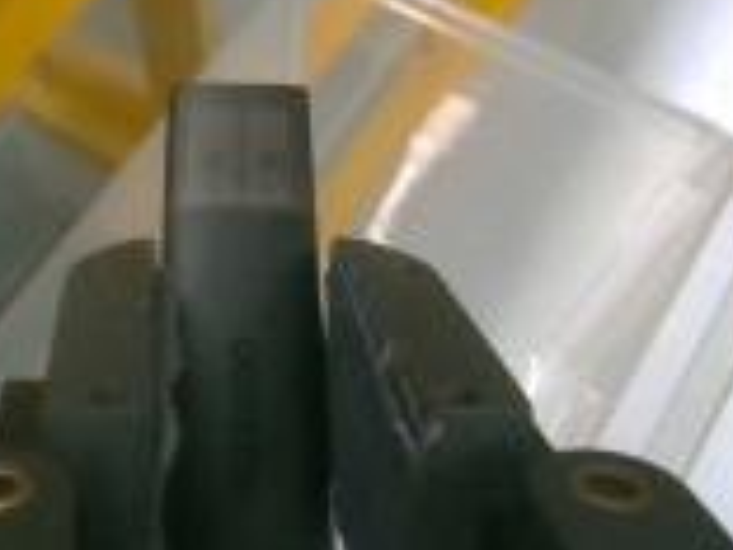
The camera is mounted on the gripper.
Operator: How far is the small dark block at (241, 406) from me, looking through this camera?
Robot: about 9.0 cm
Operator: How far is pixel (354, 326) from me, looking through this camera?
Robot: about 8.9 cm
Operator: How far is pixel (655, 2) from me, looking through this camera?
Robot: about 41.1 cm
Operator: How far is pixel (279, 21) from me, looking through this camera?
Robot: about 15.6 cm
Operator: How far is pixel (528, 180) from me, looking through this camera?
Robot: about 14.9 cm
